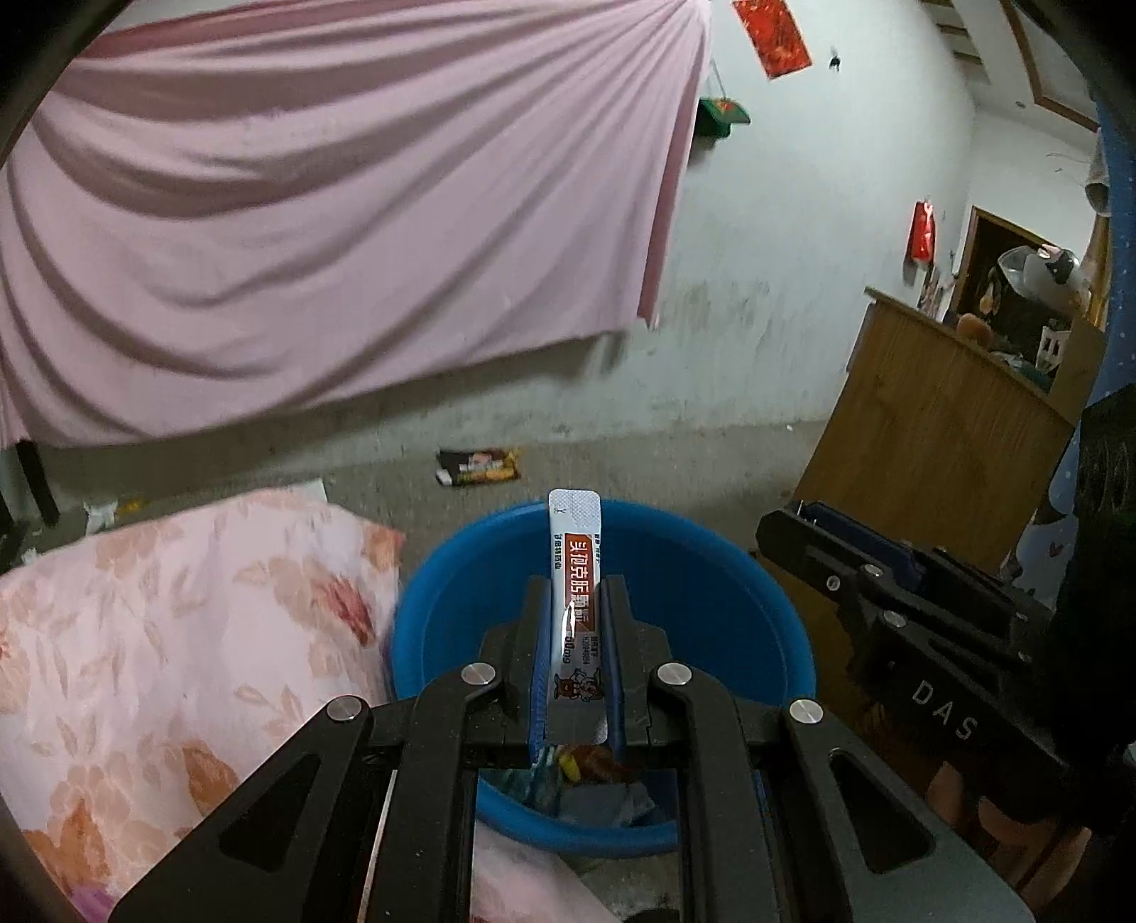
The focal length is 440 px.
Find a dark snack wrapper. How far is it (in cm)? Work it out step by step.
Position in the image: (480, 466)
Opposite edges: (437, 468), (517, 468)
Apparent size = 517 - 437 = 80 px
True size ≈ 22.1 cm
Depth = focal length · true size / apparent size = 440 · 22.1 / 80 = 121.5 cm
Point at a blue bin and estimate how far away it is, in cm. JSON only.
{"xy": [711, 569], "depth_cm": 33.5}
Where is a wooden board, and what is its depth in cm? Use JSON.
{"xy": [924, 455], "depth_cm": 50.6}
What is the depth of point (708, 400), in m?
1.577
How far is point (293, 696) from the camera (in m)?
0.139
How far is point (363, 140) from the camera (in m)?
0.592
